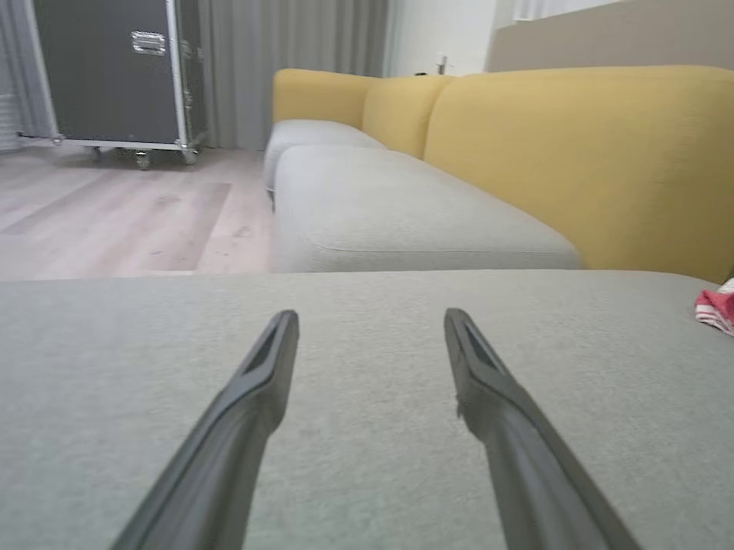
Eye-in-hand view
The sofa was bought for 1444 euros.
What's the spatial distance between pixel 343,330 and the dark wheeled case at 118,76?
That's roughly 2506 millimetres.
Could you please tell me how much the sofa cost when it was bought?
The sofa cost 1444 euros.
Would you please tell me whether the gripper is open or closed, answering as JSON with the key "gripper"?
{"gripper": "open"}
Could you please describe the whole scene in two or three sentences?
The view looks along a long sofa with grey seat cushions and a yellow backrest, with two dark gripper fingers in the foreground. A black case with metal edges stands on wheels on the pale wood-look floor, in front of grey curtains. Part of a red and white cloth-like item is visible at the right edge.
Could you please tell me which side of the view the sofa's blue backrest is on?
The backrest is on the right side, but it is yellow rather than blue.
